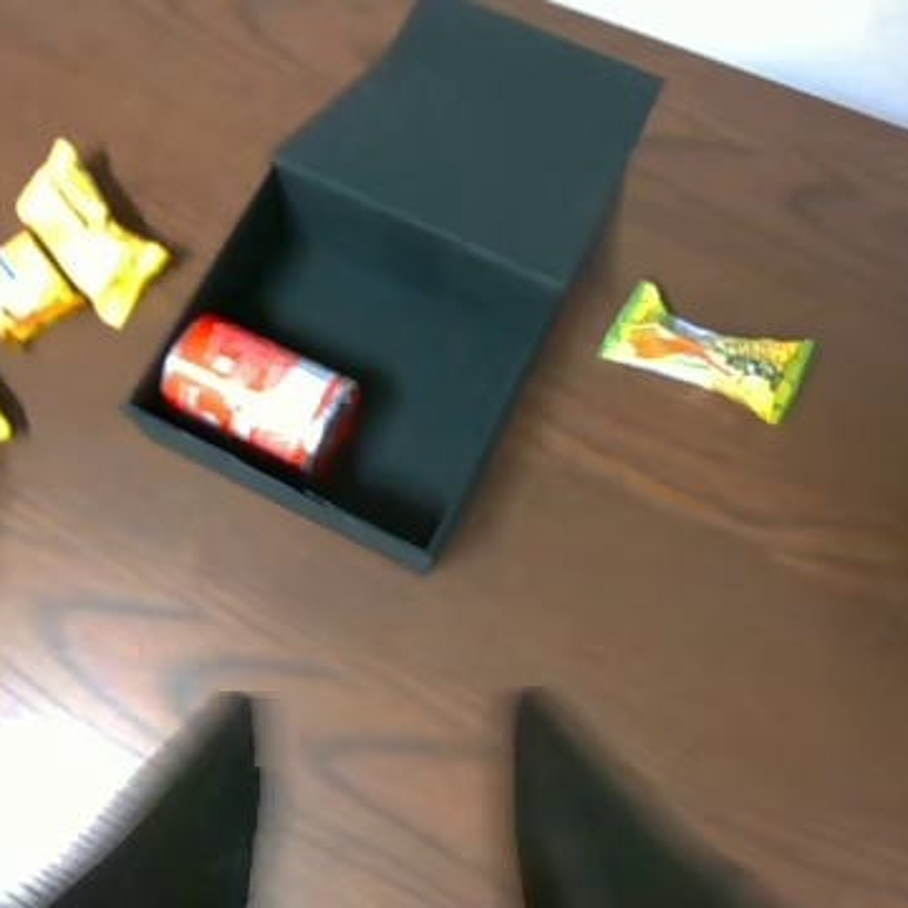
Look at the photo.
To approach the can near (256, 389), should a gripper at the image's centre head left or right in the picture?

left

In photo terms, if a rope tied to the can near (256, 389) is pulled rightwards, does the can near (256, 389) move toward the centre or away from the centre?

toward the centre

